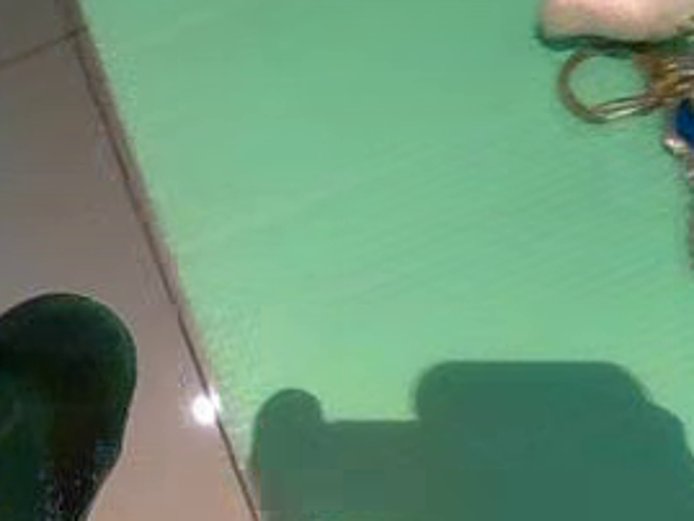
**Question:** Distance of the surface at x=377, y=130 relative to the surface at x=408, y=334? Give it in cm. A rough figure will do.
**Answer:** Approximately 5 centimeters

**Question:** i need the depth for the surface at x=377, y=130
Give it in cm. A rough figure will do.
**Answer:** Approximately 24 centimeters

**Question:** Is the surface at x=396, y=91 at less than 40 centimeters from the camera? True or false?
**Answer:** True

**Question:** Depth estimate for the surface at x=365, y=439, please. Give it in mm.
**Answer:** Approximately 214 millimeters

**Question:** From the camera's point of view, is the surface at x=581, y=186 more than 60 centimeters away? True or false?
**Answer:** False

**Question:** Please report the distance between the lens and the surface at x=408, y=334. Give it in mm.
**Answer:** Approximately 222 millimeters

